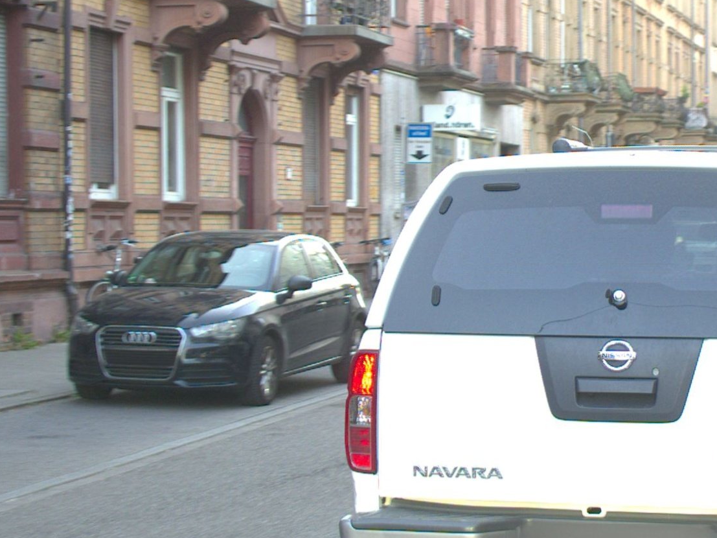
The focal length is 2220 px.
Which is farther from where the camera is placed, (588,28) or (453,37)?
(588,28)

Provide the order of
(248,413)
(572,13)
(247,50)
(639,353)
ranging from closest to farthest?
1. (639,353)
2. (248,413)
3. (247,50)
4. (572,13)

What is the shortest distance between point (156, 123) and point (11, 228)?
14.1 feet

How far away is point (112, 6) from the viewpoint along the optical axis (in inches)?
1065

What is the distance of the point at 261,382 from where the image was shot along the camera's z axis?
60.1ft

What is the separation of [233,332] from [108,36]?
9.72m

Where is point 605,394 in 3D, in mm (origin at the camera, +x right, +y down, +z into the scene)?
(725, 365, 6480)

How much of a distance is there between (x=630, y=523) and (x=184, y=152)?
938 inches

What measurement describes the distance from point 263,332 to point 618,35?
4806 centimetres

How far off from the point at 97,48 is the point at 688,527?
68.4 ft

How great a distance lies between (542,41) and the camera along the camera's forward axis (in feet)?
175

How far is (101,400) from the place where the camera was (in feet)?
60.5

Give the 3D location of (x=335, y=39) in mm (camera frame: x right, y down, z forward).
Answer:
(-371, -3620, 35288)

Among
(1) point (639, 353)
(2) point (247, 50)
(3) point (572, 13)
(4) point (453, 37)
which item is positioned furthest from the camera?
(3) point (572, 13)

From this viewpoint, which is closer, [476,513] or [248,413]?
[476,513]

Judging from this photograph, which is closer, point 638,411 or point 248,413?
point 638,411

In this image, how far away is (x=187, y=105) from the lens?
30311 mm

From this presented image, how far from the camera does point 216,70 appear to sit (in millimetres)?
30758

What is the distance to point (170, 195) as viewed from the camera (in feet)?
94.7

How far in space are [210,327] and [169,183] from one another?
11.2 m

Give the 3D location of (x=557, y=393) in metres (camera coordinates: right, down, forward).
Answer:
(0.59, 0.37, 6.54)

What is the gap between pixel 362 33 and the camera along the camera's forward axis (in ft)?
115

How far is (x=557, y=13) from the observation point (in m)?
55.4
